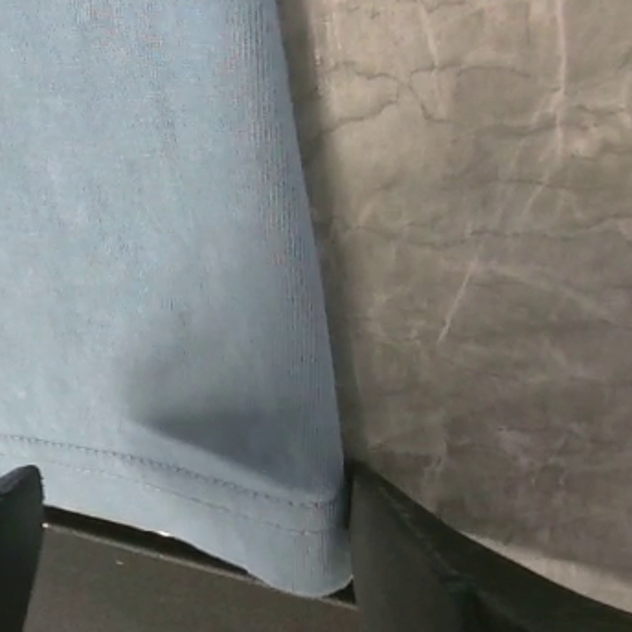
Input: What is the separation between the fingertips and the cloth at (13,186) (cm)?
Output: 7.0
